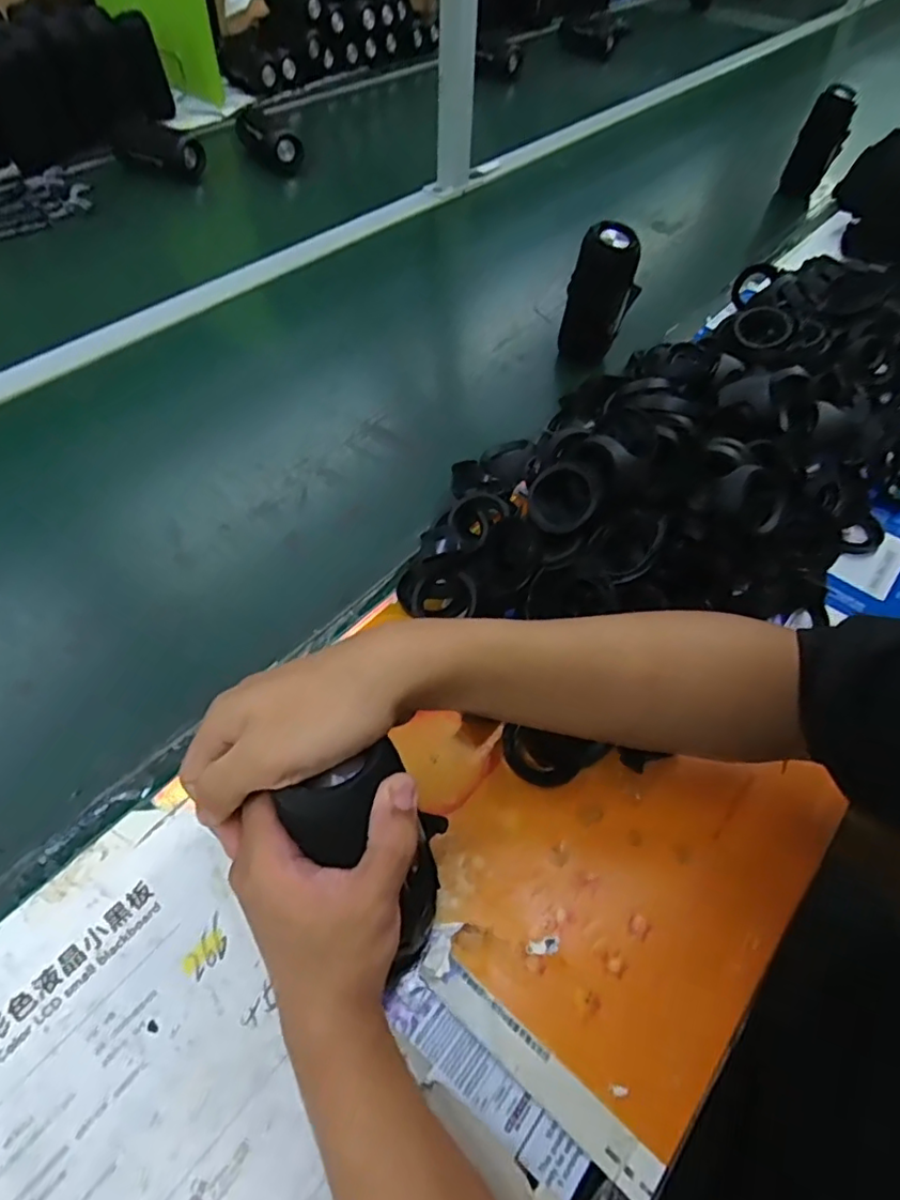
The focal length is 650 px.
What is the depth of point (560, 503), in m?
0.50
